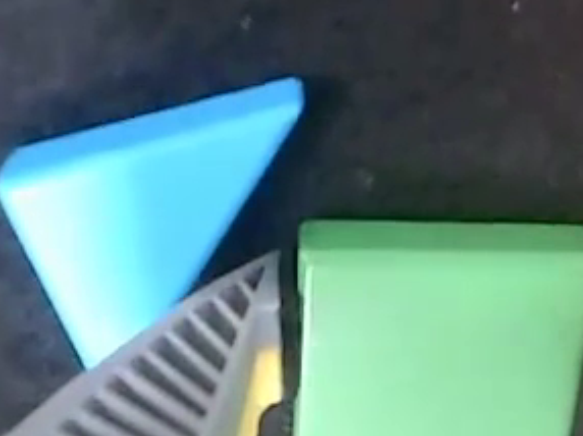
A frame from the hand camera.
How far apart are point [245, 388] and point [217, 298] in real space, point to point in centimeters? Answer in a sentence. The 3D distance between point [245, 388] and point [217, 298] comes to 1.0 cm.
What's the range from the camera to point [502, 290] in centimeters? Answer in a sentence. By my estimate, point [502, 290] is 10.4 cm from the camera.
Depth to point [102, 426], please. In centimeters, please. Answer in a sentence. From the viewpoint of this photo, point [102, 426] is 9.4 cm away.
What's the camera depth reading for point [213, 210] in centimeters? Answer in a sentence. Relative to the camera, point [213, 210] sits at a depth of 9.9 cm.
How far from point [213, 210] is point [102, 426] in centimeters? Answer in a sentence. The Euclidean distance from point [102, 426] to point [213, 210] measures 2.4 cm.
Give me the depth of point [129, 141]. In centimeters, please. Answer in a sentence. The distance from the camera to point [129, 141] comes out to 9.7 cm.
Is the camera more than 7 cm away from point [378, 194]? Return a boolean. True
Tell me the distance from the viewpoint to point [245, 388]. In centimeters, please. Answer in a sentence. Point [245, 388] has a depth from the camera of 10.4 cm.
